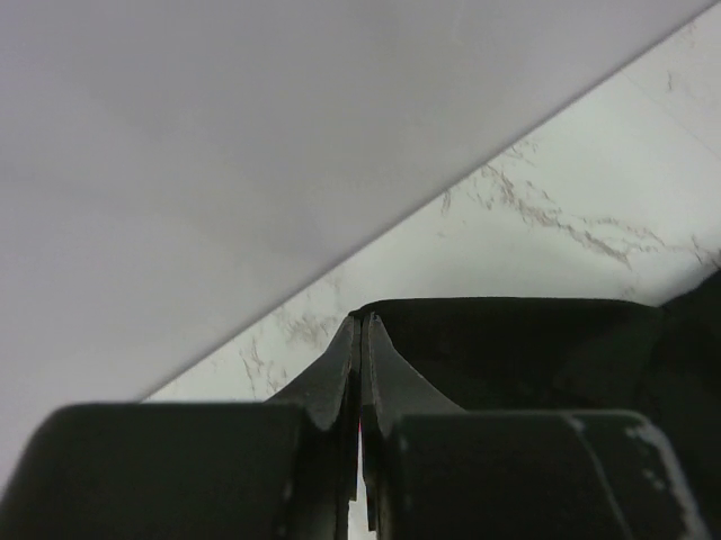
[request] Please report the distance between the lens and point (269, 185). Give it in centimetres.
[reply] 22.1 centimetres
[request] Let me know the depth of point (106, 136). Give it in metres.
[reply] 0.160 metres
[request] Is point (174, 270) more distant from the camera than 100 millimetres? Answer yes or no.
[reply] yes
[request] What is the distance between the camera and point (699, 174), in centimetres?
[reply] 24.7 centimetres
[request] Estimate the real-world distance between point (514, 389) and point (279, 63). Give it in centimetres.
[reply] 21.9 centimetres
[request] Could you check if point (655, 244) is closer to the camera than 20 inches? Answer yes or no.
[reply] yes
